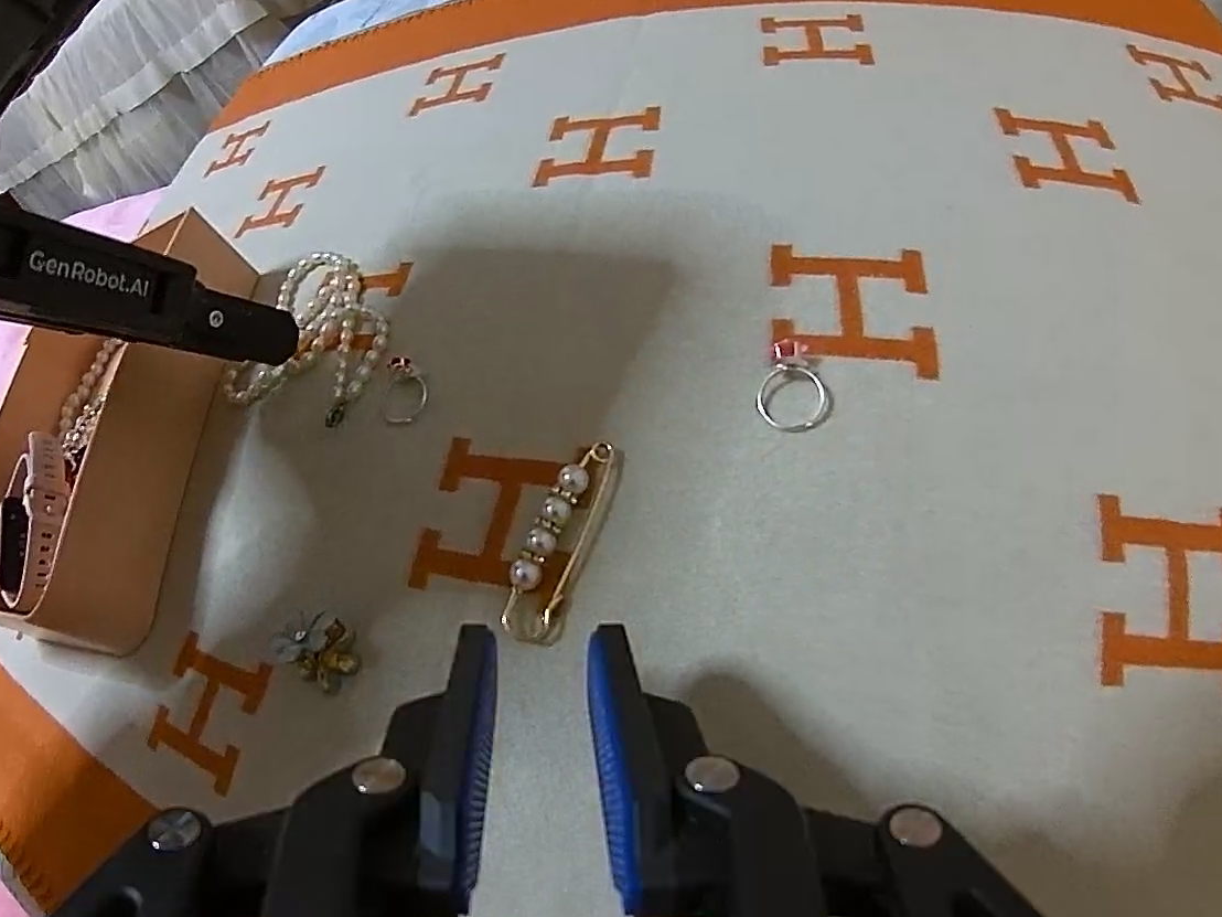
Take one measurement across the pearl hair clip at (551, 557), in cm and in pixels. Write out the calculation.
True span ~ 5.4 cm
Edge pixels: (519, 640), (596, 443)
Span in pixels = sqrt((596 - 519)**2 + (640 - 443)**2) = 212 px
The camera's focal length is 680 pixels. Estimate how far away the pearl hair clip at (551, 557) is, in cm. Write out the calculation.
Depth = focal length * true span / span in pixels = 680 * 5.4 / 212 = 17.3 cm
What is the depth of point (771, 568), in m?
0.145
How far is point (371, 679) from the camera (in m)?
0.170
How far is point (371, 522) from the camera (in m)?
0.193
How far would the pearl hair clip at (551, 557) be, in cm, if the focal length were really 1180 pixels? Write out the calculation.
Depth = focal length * true span / span in pixels = 1180 * 5.4 / 212 = 30.1 cm
